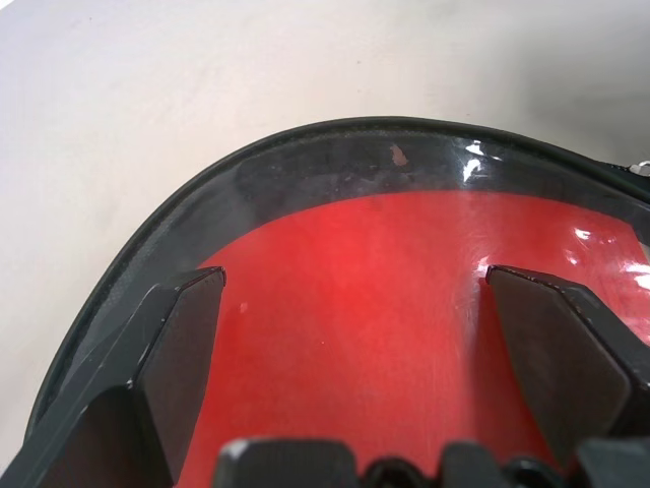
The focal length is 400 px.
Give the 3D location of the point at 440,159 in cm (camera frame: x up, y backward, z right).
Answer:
(2.8, -12.4, 3.7)

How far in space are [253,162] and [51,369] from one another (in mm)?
85

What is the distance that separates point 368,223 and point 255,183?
0.132ft

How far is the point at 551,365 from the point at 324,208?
7.4 cm

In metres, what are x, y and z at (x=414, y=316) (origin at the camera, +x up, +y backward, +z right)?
(-0.018, -0.104, 0.024)

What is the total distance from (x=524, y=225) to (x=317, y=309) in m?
0.063

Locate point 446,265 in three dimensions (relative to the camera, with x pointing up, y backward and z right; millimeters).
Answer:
(-5, -109, 34)

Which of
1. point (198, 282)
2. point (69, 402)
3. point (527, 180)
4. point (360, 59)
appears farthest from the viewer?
point (360, 59)

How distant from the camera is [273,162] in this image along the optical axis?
13.4cm

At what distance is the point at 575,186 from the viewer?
0.380ft

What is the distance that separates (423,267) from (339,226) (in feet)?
0.090

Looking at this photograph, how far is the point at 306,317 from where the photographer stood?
10.7cm

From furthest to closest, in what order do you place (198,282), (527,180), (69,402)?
1. (527,180)
2. (198,282)
3. (69,402)

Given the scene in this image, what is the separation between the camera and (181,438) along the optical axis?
71 mm

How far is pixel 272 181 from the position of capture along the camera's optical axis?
0.431 ft

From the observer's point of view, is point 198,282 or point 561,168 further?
point 561,168

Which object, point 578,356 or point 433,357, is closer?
point 578,356

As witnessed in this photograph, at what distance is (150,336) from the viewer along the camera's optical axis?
0.213ft

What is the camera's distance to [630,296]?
0.326 ft

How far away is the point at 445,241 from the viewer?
0.370ft

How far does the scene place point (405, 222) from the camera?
11.8 centimetres

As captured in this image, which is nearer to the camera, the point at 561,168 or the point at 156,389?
the point at 156,389

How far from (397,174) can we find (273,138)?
0.045 metres
